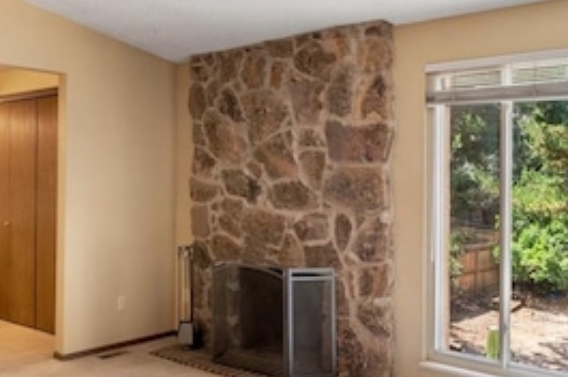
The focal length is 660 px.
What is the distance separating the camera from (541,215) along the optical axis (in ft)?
12.5

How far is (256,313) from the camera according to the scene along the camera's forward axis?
190 inches

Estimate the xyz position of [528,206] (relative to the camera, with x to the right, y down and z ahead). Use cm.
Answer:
(143, 11, 387)

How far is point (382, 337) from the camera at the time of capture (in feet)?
14.1

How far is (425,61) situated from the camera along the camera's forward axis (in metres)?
4.17

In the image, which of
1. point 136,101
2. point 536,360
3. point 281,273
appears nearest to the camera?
point 536,360

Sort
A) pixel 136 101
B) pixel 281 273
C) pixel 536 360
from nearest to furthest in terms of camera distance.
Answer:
pixel 536 360 < pixel 281 273 < pixel 136 101

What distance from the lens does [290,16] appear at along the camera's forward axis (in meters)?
4.31

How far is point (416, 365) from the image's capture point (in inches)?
166

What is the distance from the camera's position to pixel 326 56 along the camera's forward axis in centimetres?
455

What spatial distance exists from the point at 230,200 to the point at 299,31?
1460 mm

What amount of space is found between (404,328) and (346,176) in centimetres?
107

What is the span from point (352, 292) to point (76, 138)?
239cm

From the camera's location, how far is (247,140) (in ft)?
16.8

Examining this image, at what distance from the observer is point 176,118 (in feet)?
19.1

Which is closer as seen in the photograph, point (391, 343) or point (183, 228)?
point (391, 343)

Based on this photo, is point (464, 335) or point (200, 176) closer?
point (464, 335)

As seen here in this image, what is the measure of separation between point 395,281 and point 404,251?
21cm

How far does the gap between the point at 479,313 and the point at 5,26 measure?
3.68 m

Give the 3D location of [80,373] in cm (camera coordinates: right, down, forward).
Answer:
(-141, 129, 458)

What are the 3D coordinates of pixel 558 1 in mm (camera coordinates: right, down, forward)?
(1505, -1030, 3631)

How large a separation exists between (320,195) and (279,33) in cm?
120
